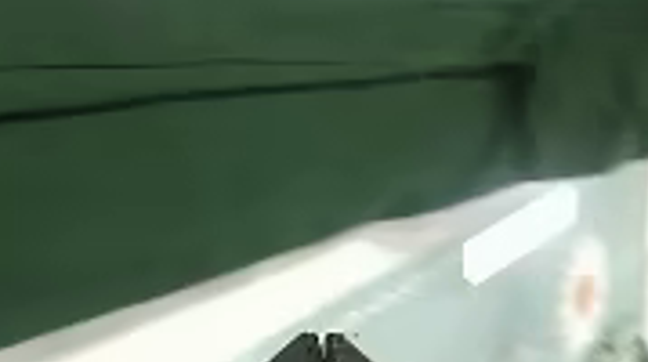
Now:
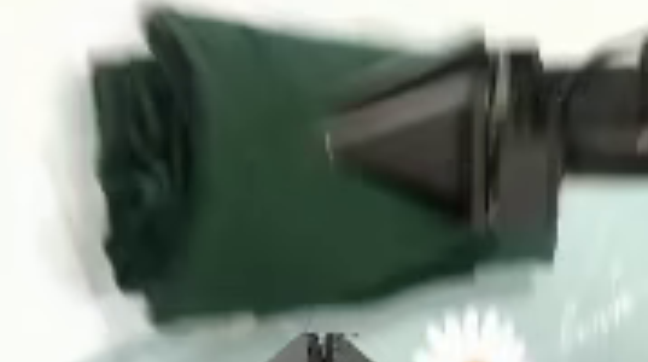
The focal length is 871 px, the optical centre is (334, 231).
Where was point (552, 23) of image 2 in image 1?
hidden
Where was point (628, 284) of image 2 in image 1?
[526, 333]
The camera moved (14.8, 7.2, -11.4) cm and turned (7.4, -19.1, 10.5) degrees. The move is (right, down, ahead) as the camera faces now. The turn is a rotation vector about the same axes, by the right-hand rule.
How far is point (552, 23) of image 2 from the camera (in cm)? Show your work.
In image 1: hidden, so can't triangulate
Depth ≈ 68.5 cm
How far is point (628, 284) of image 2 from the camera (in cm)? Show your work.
In image 1: (526, 333)
Lens distortion: small
Corrected for the turn = (526, 333) rotated by (-7.4, 19.1, -10.5) degrees = (907, 401)
Disparity in x = 907 − 628 = 279 px
Pixels from centre = 907 − 334 = 573 px
Depth = (focal length × move right − pixels from centre × move ahead) ÷ disparity = (871 × 14.8 − 573 × (-11.4)) ÷ 279 = (12890.8 − (-6532.2)) ÷ 279 = 19423 ÷ 279 = 69.6 cm
